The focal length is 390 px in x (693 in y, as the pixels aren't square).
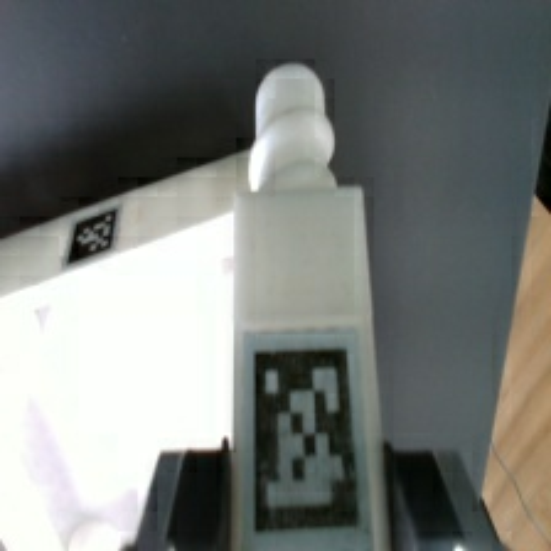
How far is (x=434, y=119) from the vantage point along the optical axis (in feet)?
0.711

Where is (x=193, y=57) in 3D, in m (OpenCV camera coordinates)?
(-0.040, -0.055, 0.179)

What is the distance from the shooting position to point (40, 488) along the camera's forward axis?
0.791ft

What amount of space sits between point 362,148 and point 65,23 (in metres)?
0.146

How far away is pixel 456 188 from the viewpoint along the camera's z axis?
9.30 inches

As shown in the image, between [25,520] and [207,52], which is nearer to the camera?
[207,52]

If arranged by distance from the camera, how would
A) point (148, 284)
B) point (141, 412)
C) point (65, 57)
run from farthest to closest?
point (141, 412)
point (148, 284)
point (65, 57)

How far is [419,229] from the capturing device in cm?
24.1

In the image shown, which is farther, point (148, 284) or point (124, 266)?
point (148, 284)

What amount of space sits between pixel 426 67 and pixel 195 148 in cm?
12.3

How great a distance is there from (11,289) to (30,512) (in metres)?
0.116

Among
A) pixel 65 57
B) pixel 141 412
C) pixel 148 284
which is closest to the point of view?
pixel 65 57

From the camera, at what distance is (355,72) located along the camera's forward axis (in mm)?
198

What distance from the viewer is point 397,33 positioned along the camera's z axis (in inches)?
7.68

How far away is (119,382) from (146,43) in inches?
4.51

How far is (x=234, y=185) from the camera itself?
186 millimetres

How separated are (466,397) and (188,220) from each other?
23.8cm

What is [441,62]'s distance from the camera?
206 mm

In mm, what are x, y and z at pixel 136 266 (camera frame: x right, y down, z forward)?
(-64, -1, 173)

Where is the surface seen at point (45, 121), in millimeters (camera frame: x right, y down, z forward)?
(-105, -38, 175)

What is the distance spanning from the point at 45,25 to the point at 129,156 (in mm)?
45

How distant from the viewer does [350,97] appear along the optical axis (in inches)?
7.95

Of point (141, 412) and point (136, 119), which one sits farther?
point (141, 412)
